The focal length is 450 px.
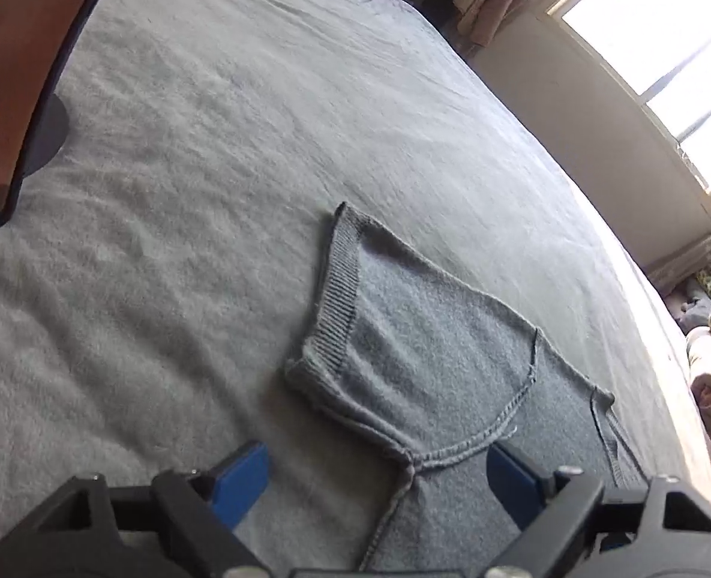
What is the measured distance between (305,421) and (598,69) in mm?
2533

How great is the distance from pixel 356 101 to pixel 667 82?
2397 millimetres

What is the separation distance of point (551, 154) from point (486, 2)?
90.4cm

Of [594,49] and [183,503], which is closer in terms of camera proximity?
[183,503]

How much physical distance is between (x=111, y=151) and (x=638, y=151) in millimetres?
2489

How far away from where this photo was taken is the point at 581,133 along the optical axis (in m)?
2.094

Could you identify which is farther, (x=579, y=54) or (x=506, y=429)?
(x=579, y=54)

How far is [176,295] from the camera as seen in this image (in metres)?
0.170

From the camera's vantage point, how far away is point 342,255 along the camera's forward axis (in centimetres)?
25.0

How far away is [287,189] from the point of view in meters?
0.261

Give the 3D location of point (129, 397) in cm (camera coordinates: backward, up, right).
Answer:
(-13.3, -3.4, -7.6)

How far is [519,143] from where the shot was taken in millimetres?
1014

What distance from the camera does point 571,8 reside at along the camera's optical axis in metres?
1.947

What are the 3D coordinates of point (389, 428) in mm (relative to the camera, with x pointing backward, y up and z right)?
(-186, -60, 14)

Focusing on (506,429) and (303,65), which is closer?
(506,429)

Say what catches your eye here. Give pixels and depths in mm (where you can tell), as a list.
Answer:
- pale grey sheet [203,159]: 230 mm
- bright window [701,51]

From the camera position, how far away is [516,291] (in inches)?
15.50

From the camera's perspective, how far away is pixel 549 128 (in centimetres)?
216.6
